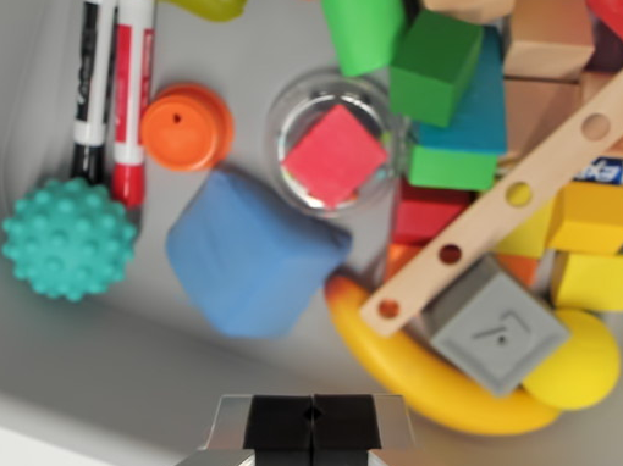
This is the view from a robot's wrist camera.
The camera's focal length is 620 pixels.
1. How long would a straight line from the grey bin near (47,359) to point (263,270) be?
0.125 m.
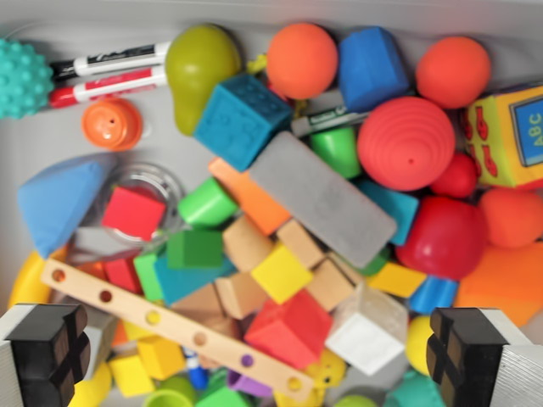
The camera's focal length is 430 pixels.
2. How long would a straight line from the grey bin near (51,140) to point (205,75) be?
0.186 m.
